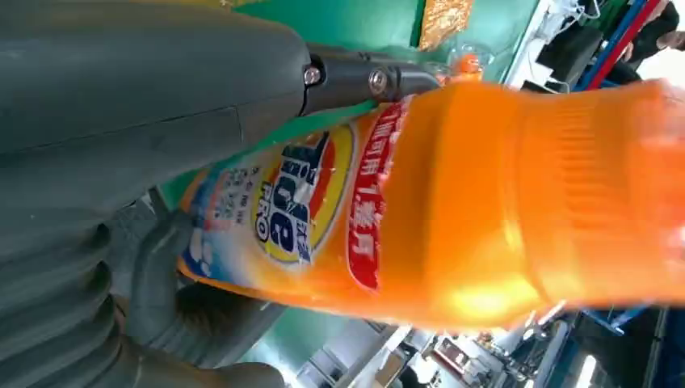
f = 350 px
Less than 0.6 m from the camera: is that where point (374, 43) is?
yes

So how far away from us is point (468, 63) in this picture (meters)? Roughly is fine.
0.50 m

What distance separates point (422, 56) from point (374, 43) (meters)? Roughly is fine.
0.12 m

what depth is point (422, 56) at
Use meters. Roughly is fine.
0.48 m

